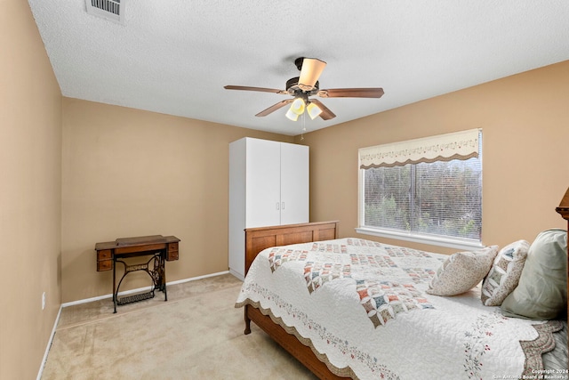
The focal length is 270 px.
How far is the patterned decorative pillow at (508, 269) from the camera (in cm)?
139.9
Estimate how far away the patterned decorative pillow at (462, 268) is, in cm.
152.1
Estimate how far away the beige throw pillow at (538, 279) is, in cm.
119.1
